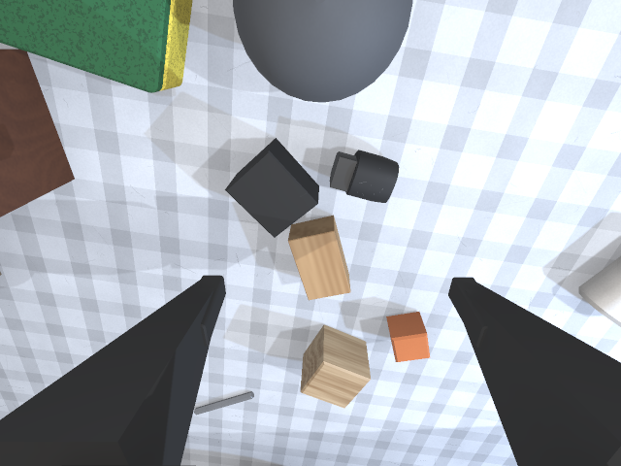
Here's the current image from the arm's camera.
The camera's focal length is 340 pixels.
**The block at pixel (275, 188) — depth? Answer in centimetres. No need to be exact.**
14

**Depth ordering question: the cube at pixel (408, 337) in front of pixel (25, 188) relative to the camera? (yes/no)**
No.

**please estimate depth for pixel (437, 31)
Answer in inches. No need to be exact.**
5

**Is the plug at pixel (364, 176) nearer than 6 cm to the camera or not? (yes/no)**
No.

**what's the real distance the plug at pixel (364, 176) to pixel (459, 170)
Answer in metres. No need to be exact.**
0.05

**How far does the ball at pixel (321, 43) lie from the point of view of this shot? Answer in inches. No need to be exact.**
4

